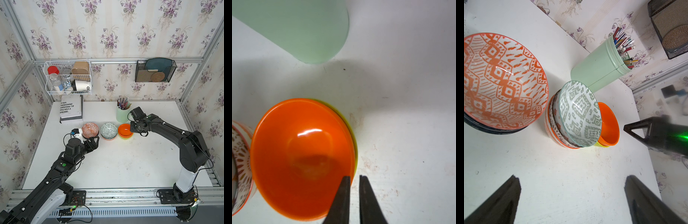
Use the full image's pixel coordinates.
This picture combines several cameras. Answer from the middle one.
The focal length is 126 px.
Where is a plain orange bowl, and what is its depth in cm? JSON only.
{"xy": [300, 155], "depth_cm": 14.9}
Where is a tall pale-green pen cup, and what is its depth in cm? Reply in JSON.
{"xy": [296, 29], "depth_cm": 11.3}
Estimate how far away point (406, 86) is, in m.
0.17
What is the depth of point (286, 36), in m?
0.12
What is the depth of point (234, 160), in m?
0.12
